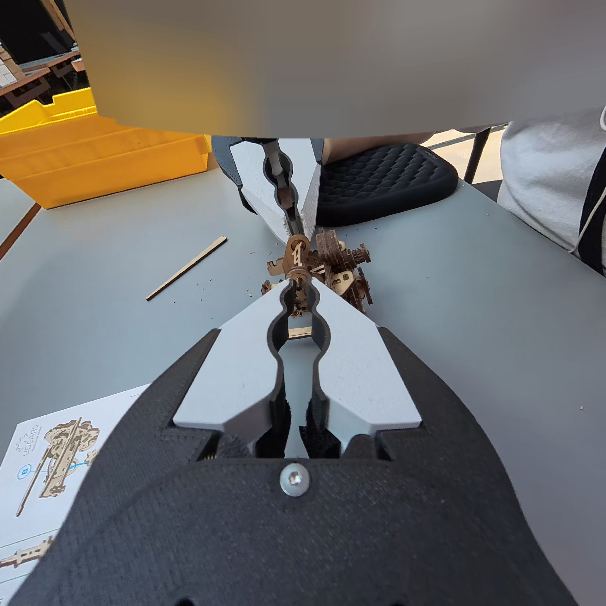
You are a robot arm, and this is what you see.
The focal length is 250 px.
camera-to-point column 570, row 548 distance (metres): 0.11
point column 601, row 129 depth (metres): 0.17
range to point column 36, row 432 (metres): 0.18
point column 479, row 384 depth estimate (metres): 0.16
viewer distance to point column 81, row 122 (metres): 0.33
point column 312, row 258 depth from viewpoint (metres): 0.17
